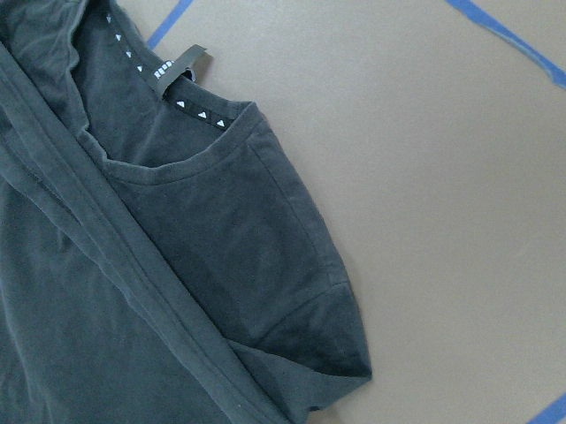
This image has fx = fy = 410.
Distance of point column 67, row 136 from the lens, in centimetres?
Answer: approx. 36.3 centimetres
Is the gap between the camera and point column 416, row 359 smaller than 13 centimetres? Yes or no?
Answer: no
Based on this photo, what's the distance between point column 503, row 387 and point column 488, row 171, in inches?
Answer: approx. 5.3 inches
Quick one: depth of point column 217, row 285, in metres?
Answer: approx. 0.311 metres
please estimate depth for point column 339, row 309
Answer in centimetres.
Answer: approx. 27.9 centimetres
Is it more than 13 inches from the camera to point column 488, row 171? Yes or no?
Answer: no
